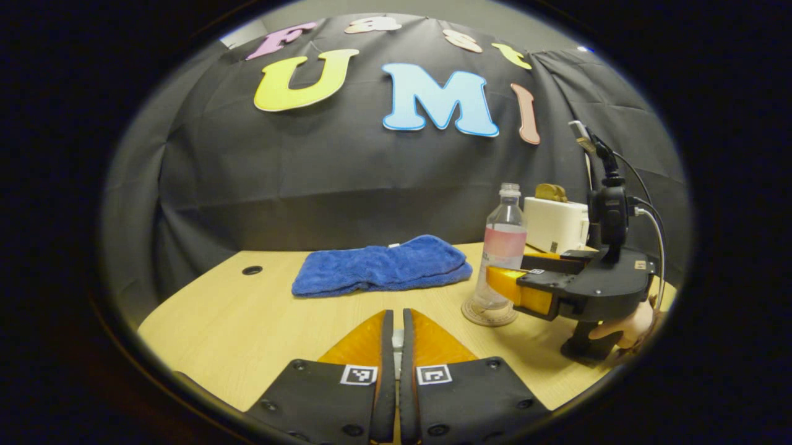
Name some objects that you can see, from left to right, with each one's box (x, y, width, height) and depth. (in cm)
- blue towel: [292, 235, 180, 62]; 40.7 cm
- blue letter M: [382, 63, 117, 74]; 46.1 cm

